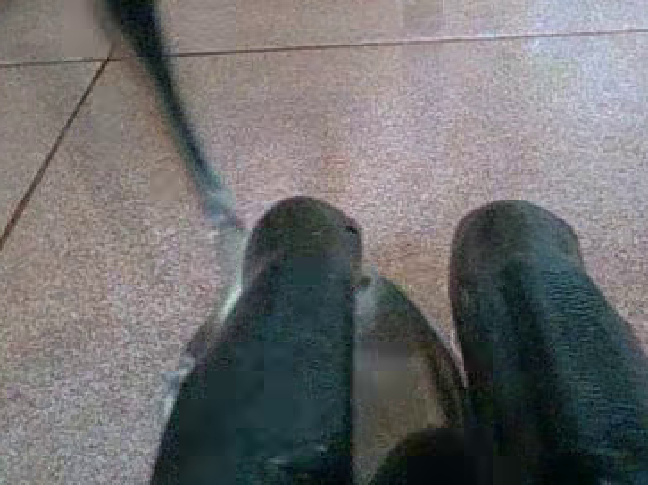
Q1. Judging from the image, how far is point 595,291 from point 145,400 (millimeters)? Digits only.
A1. 77

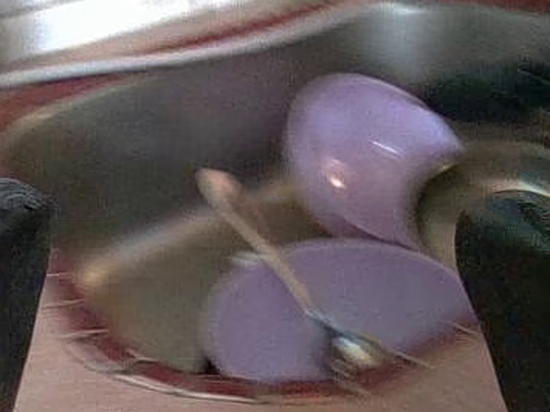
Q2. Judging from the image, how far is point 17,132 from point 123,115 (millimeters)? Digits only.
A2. 82

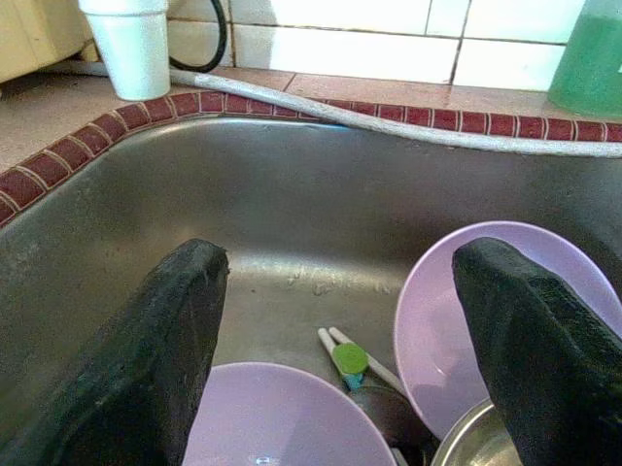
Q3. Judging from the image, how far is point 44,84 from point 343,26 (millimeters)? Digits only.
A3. 238

